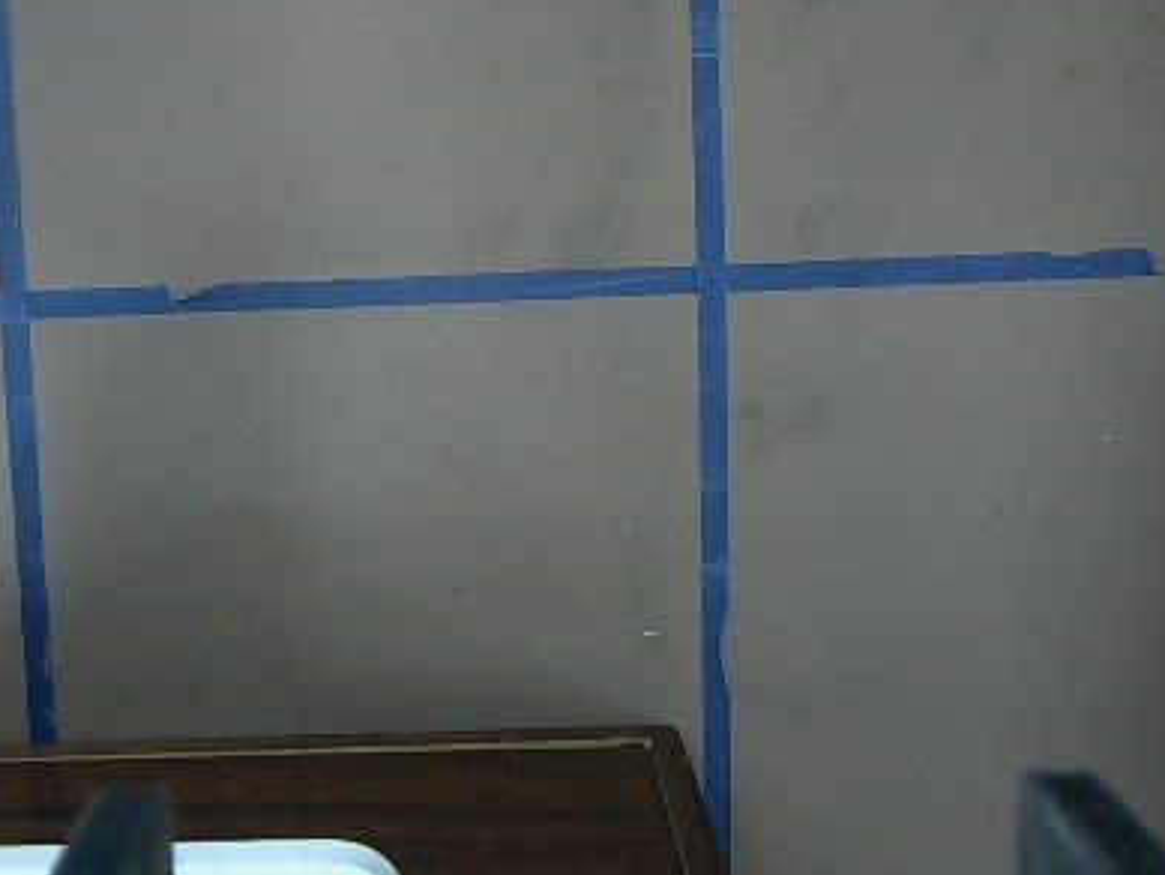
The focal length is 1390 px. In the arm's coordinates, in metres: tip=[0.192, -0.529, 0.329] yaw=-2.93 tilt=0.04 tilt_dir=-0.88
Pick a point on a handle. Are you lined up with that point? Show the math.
Handle: at (226, 867)
Where the gripper would land: (535, 407)
Gap right in the picture: about -0.078 m
Gap up in the picture: about -0.088 m
Picture right, in the arm's axes = (cos(yaw), sin(yaw)) = (cos(-2.93), sin(-2.93)) = (-0.978, -0.210)
Picture up, in the arm's axes = (-sin(yaw), cos(yaw)) = (0.210, -0.978)
Move = gap right * picture right + gap up * picture up = -0.078 * (-0.978, -0.210) + (-0.088) * (0.210, -0.978) = (0.058, 0.102) m
New position = tip + move = (0.192, -0.529) + (0.058, 0.102) = (0.250, -0.427) m
Length of the move = sqrt(0.058^2 + 0.102^2) = 0.117 m
Lined up (within 0.02 m)? 0.117 >= 0.02, so no
